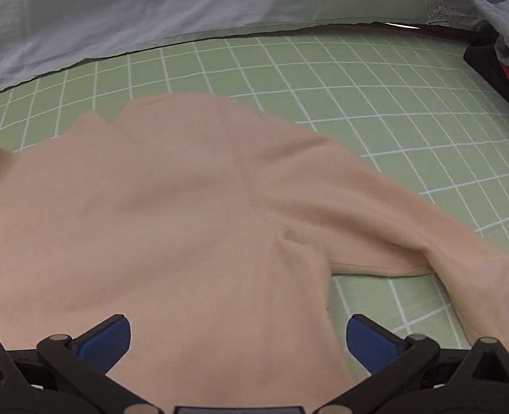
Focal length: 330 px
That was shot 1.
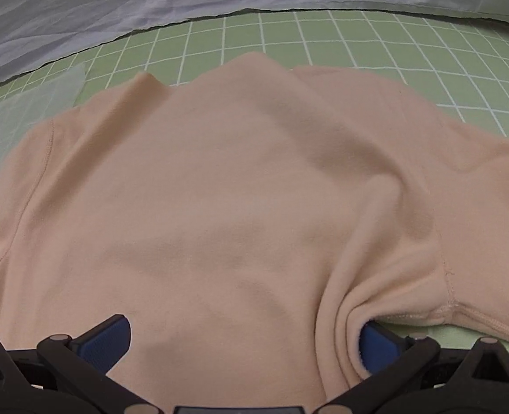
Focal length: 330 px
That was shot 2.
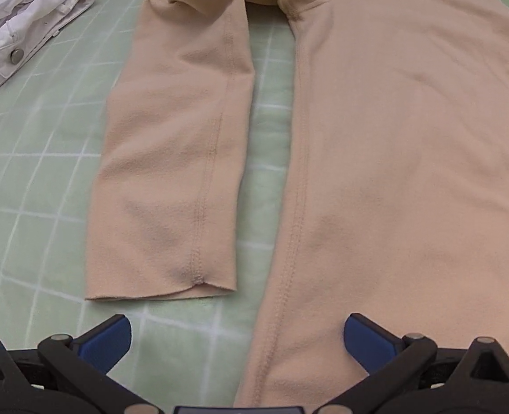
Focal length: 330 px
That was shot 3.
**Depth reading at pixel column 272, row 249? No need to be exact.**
approx. 7 in

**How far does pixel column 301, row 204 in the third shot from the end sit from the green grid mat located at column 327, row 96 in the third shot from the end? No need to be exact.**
approx. 5 in

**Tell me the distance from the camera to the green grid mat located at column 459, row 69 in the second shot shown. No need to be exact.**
approx. 10 in

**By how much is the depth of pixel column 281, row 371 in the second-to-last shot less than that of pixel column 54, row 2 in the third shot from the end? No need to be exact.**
5 in

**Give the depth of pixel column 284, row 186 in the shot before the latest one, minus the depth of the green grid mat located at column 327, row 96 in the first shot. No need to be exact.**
-5 in

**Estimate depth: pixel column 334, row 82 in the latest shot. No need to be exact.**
approx. 8 in

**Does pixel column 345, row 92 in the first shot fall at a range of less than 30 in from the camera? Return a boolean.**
true

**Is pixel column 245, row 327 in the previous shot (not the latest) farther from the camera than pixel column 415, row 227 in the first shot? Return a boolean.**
false

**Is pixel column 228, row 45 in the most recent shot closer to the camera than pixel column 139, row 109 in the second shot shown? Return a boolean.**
true

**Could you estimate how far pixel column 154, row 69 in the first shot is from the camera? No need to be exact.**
approx. 12 in

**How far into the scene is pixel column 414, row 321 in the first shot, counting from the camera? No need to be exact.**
approx. 8 in

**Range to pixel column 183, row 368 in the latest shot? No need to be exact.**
approx. 6 in

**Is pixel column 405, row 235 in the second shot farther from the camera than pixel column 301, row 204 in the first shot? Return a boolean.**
false

